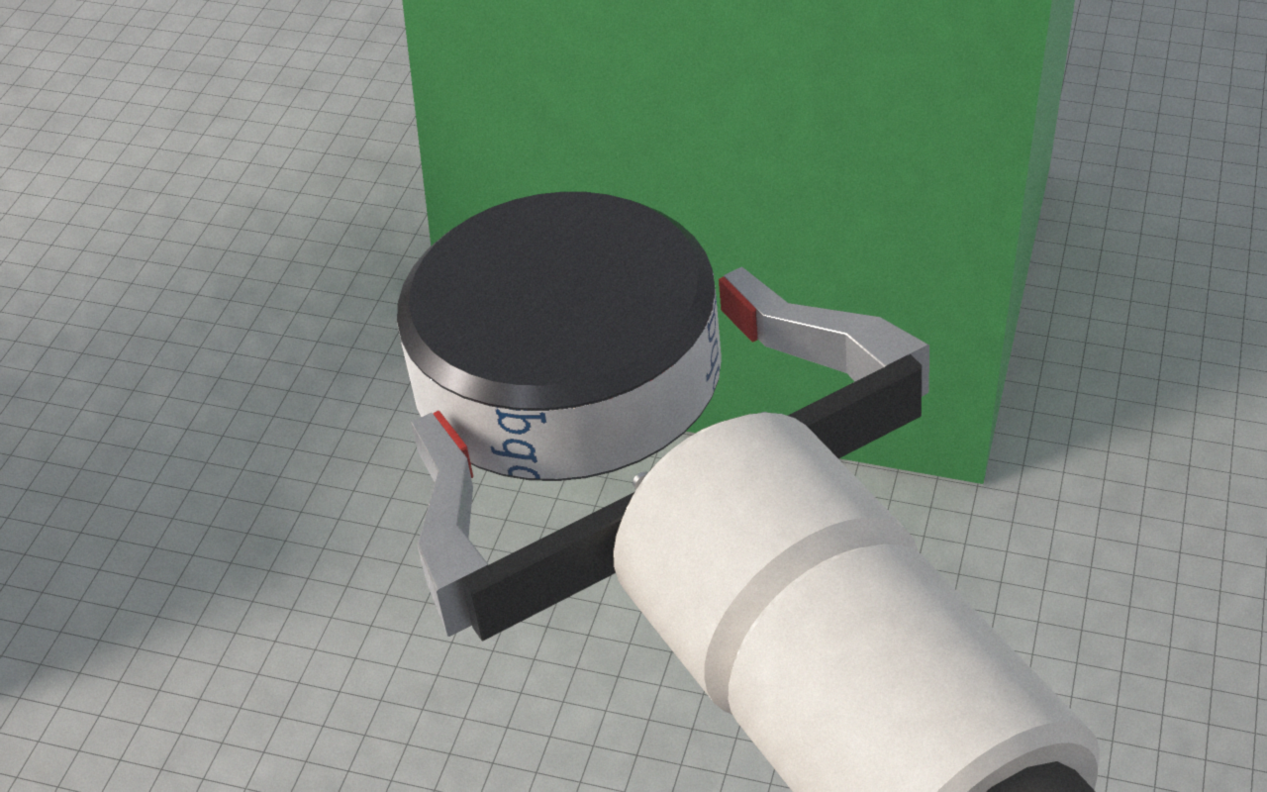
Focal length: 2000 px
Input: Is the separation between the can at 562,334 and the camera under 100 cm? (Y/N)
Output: Y
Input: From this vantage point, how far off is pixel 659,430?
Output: 52.0 cm
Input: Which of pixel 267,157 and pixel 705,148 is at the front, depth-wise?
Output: pixel 705,148
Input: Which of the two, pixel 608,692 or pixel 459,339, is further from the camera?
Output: pixel 608,692
